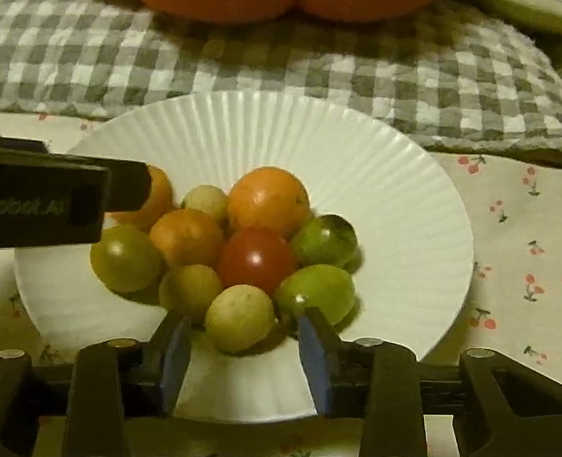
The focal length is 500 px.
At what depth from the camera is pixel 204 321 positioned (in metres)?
0.20

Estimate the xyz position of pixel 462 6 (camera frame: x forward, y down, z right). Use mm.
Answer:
(438, -211, 179)

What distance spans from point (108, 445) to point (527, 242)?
0.889ft

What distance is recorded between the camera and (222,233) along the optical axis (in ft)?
0.77

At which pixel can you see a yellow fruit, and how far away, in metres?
(240, 317), 0.188 metres

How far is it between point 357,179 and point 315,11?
0.437 ft

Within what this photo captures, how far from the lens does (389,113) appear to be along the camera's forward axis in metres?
0.32

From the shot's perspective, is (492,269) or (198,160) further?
(198,160)

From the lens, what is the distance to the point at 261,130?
0.30 metres

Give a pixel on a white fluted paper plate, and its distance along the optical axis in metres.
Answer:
(382,164), 0.270 metres

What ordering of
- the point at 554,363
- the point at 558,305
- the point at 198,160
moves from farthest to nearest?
the point at 198,160 → the point at 558,305 → the point at 554,363

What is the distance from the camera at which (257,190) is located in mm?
241

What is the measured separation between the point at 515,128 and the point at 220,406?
258 mm

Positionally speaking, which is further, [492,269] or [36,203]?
[492,269]

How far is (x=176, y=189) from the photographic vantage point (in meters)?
0.27

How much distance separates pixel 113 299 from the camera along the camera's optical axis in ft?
0.70

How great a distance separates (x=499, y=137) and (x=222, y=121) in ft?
0.58

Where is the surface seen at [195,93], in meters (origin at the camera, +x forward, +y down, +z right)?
(0.300, -0.082, -0.051)

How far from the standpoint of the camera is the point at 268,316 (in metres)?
0.19
